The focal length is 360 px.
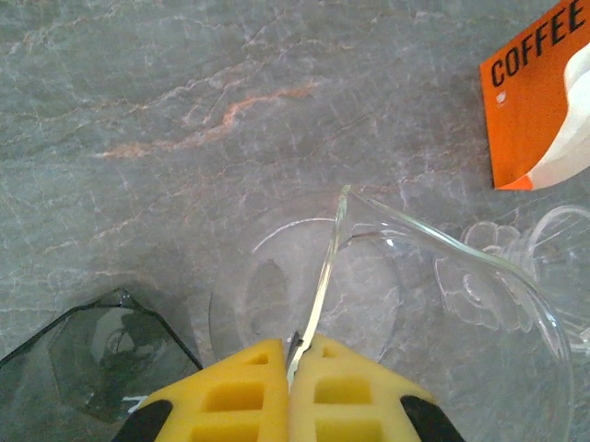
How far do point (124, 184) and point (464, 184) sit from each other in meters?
0.30

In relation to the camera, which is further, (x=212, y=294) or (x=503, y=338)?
(x=503, y=338)

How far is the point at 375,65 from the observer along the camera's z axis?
324mm

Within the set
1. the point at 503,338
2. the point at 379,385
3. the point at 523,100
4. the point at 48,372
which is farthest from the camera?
the point at 503,338

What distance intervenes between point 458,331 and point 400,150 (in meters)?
0.17

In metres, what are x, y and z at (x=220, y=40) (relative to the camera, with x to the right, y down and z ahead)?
(-0.054, -0.140, 0.279)

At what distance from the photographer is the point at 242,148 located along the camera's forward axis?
0.28 metres

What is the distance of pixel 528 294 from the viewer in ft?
1.18

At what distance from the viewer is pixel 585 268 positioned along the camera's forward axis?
0.39 meters

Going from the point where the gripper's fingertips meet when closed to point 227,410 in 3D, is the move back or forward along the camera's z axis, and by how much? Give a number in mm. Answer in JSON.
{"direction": "back", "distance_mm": 24}

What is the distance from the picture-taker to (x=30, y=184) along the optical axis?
0.23 meters

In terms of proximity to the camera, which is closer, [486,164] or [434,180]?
[434,180]

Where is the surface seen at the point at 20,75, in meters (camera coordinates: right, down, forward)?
(-0.175, -0.095, 0.233)

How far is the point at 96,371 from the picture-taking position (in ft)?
0.49

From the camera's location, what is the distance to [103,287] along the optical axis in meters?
0.24

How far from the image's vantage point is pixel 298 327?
0.28 meters

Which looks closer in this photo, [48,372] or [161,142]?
[48,372]

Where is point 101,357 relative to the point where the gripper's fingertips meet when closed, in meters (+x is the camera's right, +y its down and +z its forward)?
(-0.080, 0.022, 0.056)

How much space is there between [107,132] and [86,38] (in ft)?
0.22

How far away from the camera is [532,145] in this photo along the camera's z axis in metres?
0.31

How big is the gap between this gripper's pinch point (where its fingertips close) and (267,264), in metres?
0.18

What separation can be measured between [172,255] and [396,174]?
20.0 cm

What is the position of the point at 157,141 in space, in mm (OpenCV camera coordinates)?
(-95, -57, 257)

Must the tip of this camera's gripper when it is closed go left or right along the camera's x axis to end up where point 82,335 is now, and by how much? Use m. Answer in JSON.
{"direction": "left", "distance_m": 0.087}

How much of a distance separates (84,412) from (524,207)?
40.2 centimetres

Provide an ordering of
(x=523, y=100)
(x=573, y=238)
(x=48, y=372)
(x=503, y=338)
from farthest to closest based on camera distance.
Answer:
(x=573, y=238), (x=503, y=338), (x=523, y=100), (x=48, y=372)

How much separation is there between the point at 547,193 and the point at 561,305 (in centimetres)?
11.7
